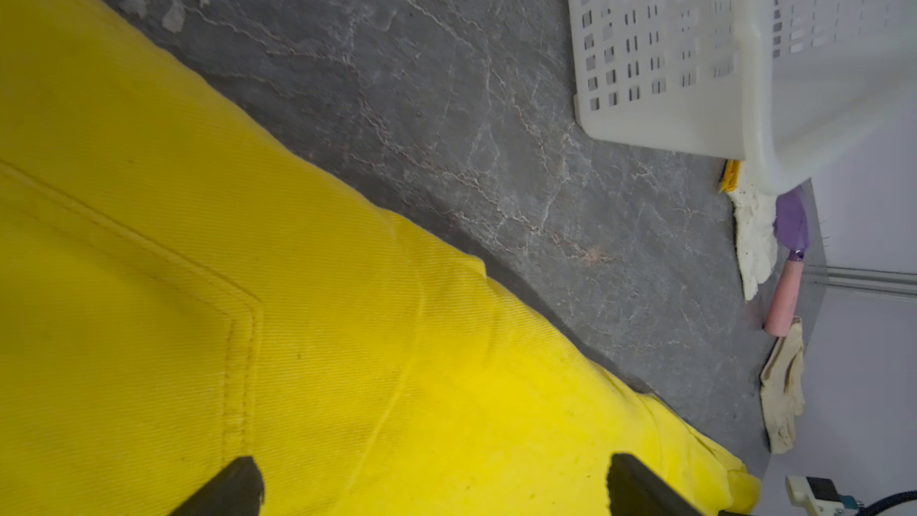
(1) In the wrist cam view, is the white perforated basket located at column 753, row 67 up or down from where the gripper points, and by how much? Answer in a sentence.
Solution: The gripper's vertical error to the white perforated basket located at column 753, row 67, expressed in its own frame, is 96 millimetres up.
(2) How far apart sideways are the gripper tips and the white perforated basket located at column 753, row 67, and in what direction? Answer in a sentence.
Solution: The left-right offset of the white perforated basket located at column 753, row 67 with respect to the end effector is 120 millimetres right.
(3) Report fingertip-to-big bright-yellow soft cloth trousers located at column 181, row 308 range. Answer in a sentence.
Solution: The big bright-yellow soft cloth trousers located at column 181, row 308 lies roughly 95 millimetres from the fingertips.
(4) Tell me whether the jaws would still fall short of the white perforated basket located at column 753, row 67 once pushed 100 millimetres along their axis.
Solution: no
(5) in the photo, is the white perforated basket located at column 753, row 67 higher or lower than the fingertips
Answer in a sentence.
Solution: In the photo, the white perforated basket located at column 753, row 67 appears higher than the fingertips.
